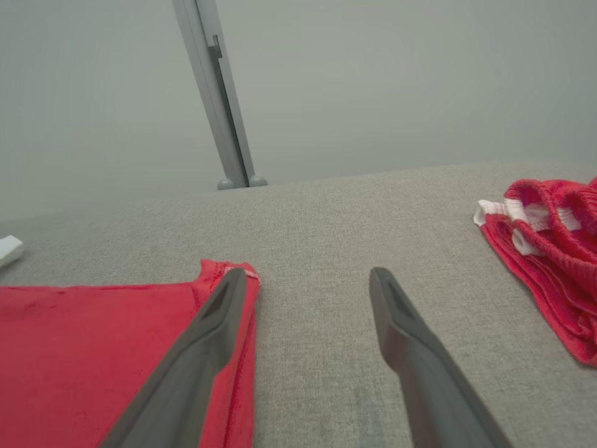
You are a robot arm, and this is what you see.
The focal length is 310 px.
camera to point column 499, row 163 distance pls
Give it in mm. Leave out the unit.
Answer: 337
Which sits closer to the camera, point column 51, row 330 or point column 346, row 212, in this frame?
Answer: point column 51, row 330
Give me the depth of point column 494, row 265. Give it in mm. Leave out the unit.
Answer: 199
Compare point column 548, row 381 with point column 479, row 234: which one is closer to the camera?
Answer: point column 548, row 381
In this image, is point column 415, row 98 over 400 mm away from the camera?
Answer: yes
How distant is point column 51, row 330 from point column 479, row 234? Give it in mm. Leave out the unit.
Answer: 300
